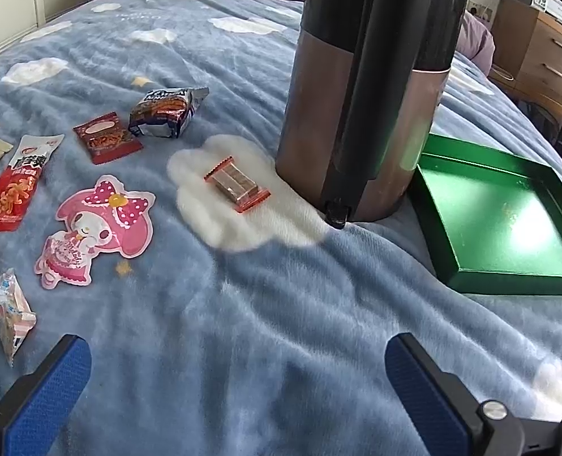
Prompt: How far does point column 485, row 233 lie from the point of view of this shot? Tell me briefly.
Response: The z-distance from the camera to point column 485, row 233 is 0.342 metres.

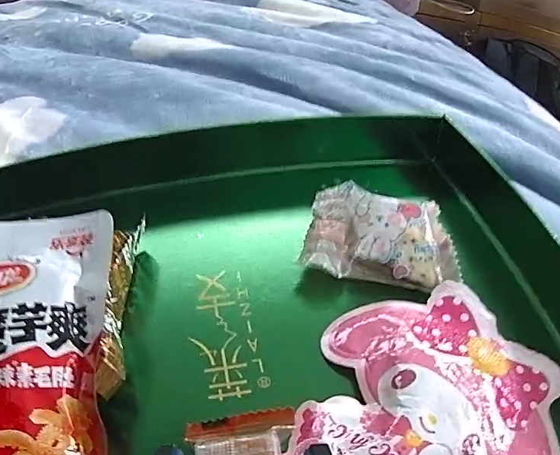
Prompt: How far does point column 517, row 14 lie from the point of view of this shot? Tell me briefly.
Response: The z-distance from the camera to point column 517, row 14 is 1.353 metres.

